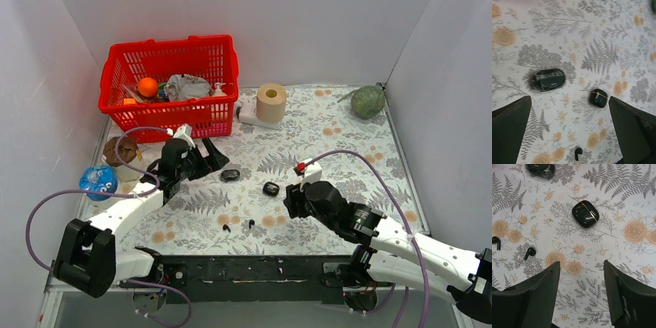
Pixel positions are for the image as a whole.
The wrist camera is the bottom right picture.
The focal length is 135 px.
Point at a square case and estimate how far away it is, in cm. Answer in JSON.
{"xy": [585, 214], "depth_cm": 25.6}
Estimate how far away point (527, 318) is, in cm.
6.6
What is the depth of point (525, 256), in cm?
27.7
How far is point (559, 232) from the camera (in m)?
0.281
